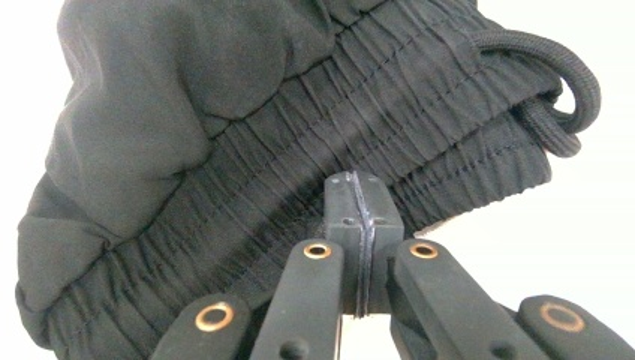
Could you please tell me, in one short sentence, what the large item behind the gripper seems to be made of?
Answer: It seems to be made of a thin woven fabric.
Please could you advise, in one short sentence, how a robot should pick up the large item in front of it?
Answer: Pinch a thick fold of the gathered band firmly and lift slowly, keeping the cord from snagging.
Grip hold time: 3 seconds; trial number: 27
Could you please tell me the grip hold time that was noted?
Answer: 3 seconds
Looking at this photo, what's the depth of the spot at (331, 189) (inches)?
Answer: 3.6 in
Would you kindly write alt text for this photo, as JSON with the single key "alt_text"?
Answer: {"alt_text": "A black gripper in front of a black fabric item with a gathered elastic band and a looped cord, on a white surface."}
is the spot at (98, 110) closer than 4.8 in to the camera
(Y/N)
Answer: Y
